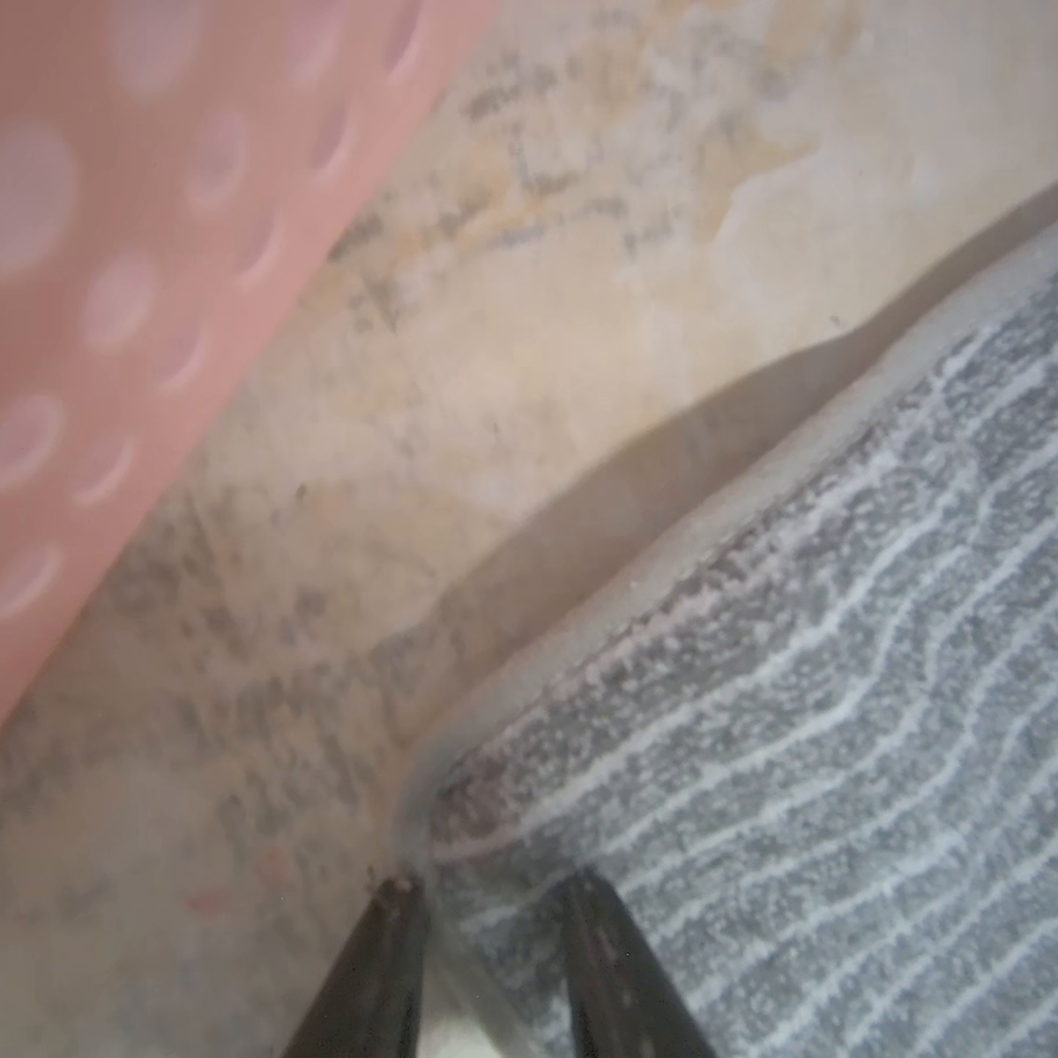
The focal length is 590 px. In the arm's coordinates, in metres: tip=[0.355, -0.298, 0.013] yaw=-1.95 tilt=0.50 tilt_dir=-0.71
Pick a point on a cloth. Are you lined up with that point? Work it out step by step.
Cloth: at (986, 687)
Spot straight below the gripper: (466, 875)
Offset right in the picture ≈ 0.086 m
Offset up in the picture ≈ 0.028 m
Picture right, in the arm's axes = (cos(yaw), sin(yaw)) = (cos(-1.95), sin(-1.95)) = (-0.370, -0.929)
Picture up, in the arm's axes = (-sin(yaw), cos(yaw)) = (0.929, -0.370)
Move = offset right × picture right + offset up × picture up = 0.086 × (-0.370, -0.929) + 0.028 × (0.929, -0.370) = (-0.006, -0.090) m
New position = tip + move = (0.355, -0.298) + (-0.006, -0.090) = (0.349, -0.388) m
Distance to move = √((-0.006)² + (-0.090)²) = 0.090 m
Lined up (within 0.02 m)? 0.090 ≥ 0.02, so no
